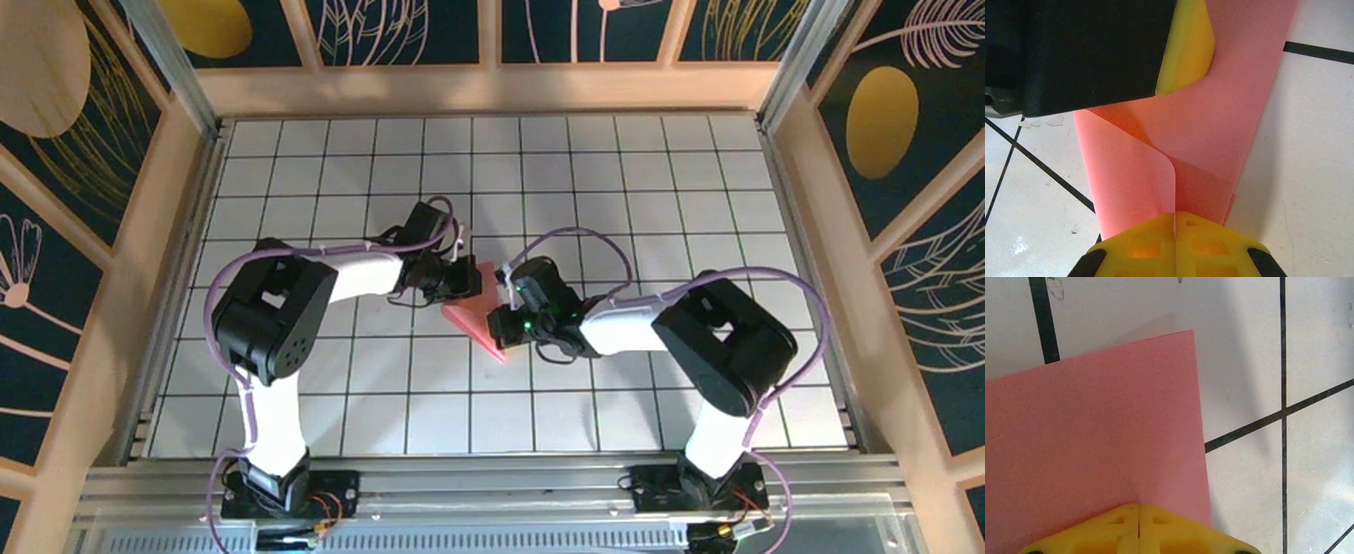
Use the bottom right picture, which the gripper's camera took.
Moving straight along its axis, the tool tip reaches the level of the scuff at (1054, 288) after 8 mm.
Relative to where the gripper currently aims, the scuff at (1054, 288) lies 20 mm to the left and 66 mm up.
